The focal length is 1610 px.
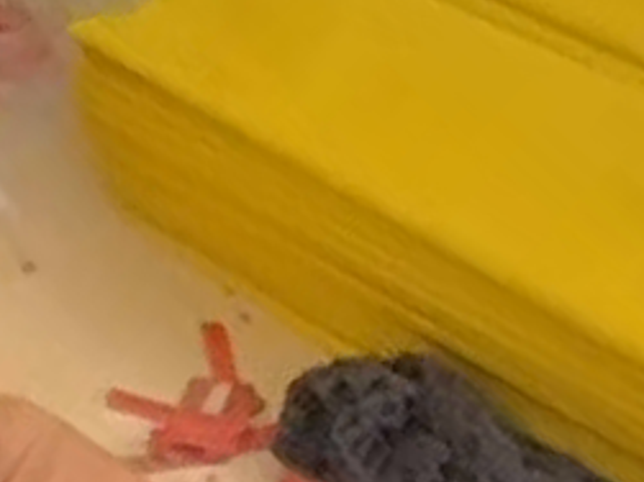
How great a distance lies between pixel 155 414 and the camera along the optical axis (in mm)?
674

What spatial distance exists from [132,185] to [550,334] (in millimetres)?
231

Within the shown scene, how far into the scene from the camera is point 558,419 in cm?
63.9

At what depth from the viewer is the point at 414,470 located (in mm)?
629

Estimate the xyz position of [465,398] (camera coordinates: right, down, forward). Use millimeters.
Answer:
(57, 63, 643)

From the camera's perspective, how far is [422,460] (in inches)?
24.85

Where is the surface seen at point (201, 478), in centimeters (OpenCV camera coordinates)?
(-4.9, 9.6, 65.0)

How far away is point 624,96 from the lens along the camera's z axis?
2.213ft

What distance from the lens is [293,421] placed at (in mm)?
642

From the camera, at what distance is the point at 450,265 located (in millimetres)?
630

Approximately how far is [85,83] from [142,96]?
40 mm

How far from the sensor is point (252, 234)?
709 mm

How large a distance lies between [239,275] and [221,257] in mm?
12

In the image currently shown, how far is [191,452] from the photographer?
0.664 meters

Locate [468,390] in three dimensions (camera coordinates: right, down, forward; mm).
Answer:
(59, 60, 645)
